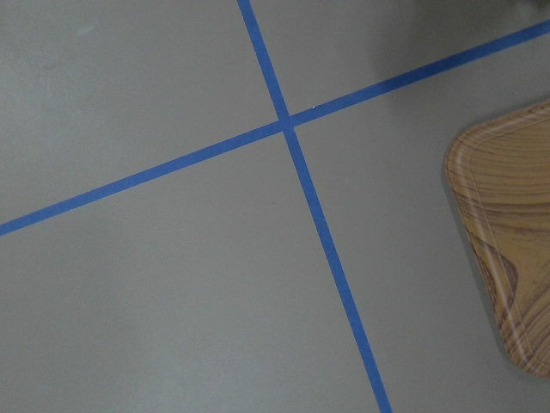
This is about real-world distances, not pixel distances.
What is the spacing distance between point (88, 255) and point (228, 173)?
150mm

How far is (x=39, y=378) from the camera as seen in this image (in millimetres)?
372

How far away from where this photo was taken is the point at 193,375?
0.360 metres

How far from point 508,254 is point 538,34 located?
17.8cm

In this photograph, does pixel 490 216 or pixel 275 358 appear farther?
pixel 275 358

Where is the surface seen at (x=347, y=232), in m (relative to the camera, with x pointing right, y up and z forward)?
(0.062, -0.021, 0.342)

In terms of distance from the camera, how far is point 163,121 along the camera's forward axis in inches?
13.76

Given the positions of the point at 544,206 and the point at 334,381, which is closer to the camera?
the point at 544,206

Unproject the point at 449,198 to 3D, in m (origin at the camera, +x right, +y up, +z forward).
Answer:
(0.145, 0.008, 0.332)

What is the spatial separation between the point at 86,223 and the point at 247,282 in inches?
6.15

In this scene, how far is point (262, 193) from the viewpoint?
1.134 ft

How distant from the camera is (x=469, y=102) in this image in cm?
32.6

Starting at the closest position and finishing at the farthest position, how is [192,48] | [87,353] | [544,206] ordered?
1. [544,206]
2. [192,48]
3. [87,353]

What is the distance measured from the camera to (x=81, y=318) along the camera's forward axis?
1.202 feet

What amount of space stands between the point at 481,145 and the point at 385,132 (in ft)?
0.245

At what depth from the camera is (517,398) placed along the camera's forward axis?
33.7 centimetres

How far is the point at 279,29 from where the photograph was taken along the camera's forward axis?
0.337 meters

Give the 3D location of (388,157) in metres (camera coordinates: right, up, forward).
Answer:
(0.096, 0.043, 0.335)

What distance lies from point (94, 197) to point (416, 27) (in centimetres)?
31.2

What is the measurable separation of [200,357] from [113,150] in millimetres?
201

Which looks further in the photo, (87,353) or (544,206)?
(87,353)

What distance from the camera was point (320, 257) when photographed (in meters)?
0.344

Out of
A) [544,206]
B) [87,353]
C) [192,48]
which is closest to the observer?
[544,206]
